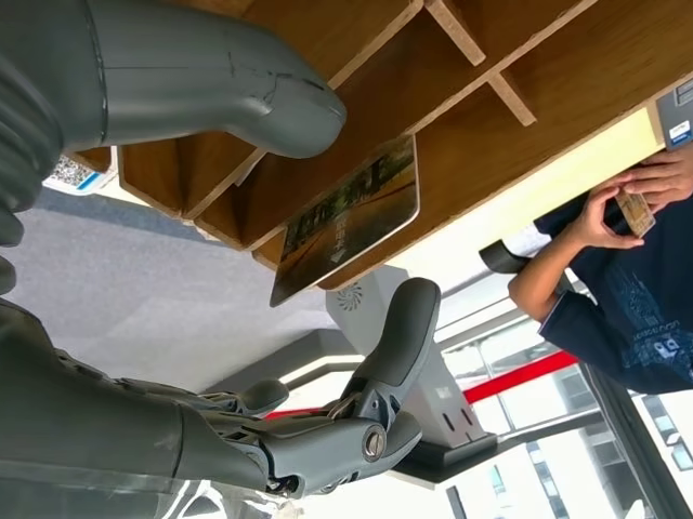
Q: So how far is pixel (x=465, y=119) from pixel (x=342, y=55)? Report lengths in centimetres.
A: About 5.0 cm
Q: Does pixel (x=465, y=119) fall at a range of less than 30 cm from the camera?
A: Yes
Q: how far away is the card located at (x=348, y=222) from the camera in this shot
Report lengths in centimetres.
A: About 12.7 cm
Q: How far apart, point to point, are the card located at (x=348, y=222) and pixel (x=539, y=118)? Report lengths in centimetres.
A: About 6.2 cm
Q: How far into the scene is pixel (x=342, y=55), counting from the camera? Report lengths in centimetres.
A: About 11.7 cm
